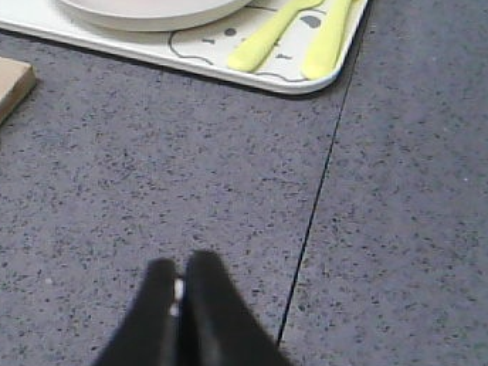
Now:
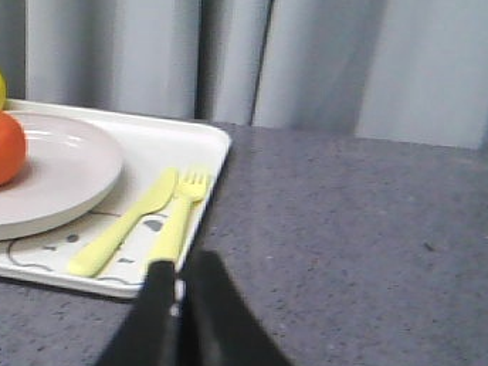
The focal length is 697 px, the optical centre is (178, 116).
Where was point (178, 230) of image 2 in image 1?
[336, 28]
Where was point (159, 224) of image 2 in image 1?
[317, 21]
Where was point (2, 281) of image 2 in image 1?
[165, 71]
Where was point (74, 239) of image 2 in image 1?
[232, 32]
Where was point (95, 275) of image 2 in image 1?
[254, 70]
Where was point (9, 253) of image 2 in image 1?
[170, 44]
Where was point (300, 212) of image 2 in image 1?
[469, 11]
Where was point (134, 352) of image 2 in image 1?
on the gripper
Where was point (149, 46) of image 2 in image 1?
out of view
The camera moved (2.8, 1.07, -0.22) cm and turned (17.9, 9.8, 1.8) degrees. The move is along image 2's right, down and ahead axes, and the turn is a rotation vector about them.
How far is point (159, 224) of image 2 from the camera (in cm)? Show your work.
Match in image 1: (317, 21)
Lens distortion: small
Without the rotation = (317, 21) rotated by (-17.9, -9.8, -1.8) degrees = (196, 238)
Parallax in x = 196 - 159 = 37 px
Pixels from centre = 196 - 178 = 18 px
Depth = (focal length * move right - pixels from centre * move ahead) / parallax = (697 * 2.8 - 18 * (-0.22)) / 37 = (1951.6 - (-3.96)) / 37 = 1955.56 / 37 = 52.9 cm
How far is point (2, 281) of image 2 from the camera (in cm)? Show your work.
Match in image 1: (165, 71)
Lens distortion: small
Without the rotation = (165, 71) rotated by (-17.9, -9.8, -1.8) degrees = (43, 297)
Parallax in x = 43 - 2 = 41 px
Pixels from centre = 43 - 178 = -135 px
Depth = (focal length * move right - pixels from centre * move ahead) / parallax = (697 * 2.8 - (-135) * (-0.22)) / 41 = (1951.6 - 29.7) / 41 = 1921.9 / 41 = 46.9 cm
